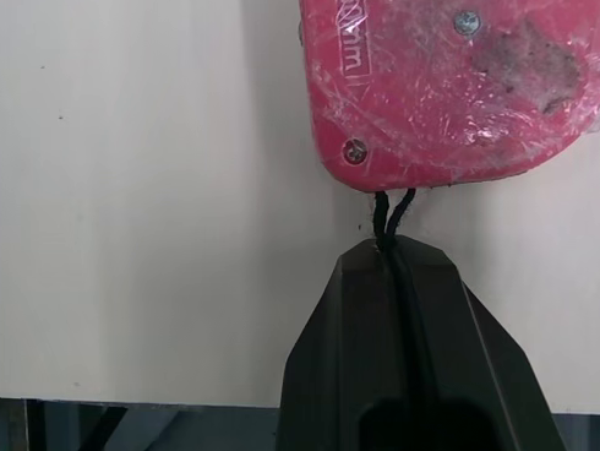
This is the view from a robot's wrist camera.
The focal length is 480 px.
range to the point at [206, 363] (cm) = 11.7
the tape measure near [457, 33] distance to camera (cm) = 7.9
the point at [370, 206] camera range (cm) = 10.7
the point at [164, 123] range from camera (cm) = 11.6
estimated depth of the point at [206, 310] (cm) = 11.6
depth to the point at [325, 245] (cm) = 11.0
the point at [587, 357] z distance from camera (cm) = 10.1
